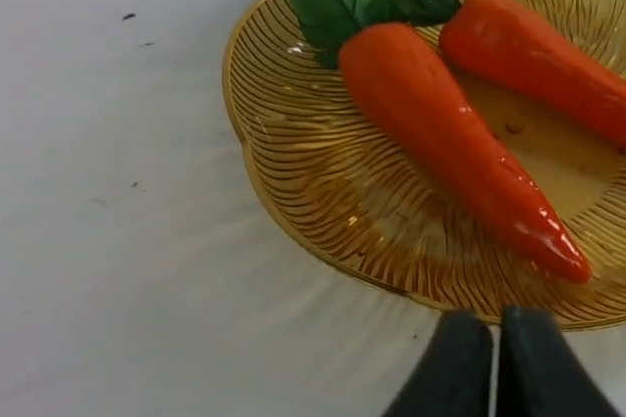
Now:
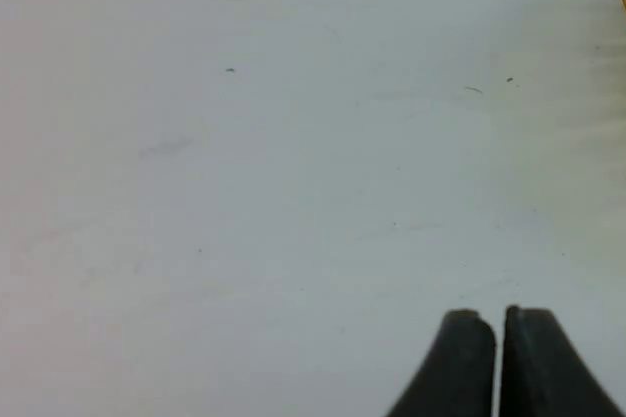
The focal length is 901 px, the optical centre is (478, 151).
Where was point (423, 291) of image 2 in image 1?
out of view
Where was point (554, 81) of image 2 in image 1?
[178, 180]
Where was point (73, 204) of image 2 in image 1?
out of view
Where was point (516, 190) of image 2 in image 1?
[144, 317]
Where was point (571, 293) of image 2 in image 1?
out of view
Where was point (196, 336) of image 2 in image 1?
out of view
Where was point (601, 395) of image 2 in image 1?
on the gripper
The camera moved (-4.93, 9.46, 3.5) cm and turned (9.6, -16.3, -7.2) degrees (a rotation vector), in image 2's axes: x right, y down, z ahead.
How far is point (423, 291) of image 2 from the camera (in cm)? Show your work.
Same point in image 1: out of view, so can't triangulate
Depth ≈ 27.3 cm
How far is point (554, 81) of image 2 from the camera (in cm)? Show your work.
Same point in image 1: (178, 180)
Lens distortion: small
With the camera's turn undone = (178, 180) rotated by (-9.6, 16.3, 7.2) degrees = (431, 307)
Shift in y = 307 - 81 = 226 px
Pixels from centre = 307 - 151 = 156 px
Depth = (focal length × move down - pixels from centre × move ahead) / shift = (901 × 9.46 - 156 × 3.5) / 226 = (8523.46 - 546) / 226 = 7977.46 / 226 = 35.3 cm
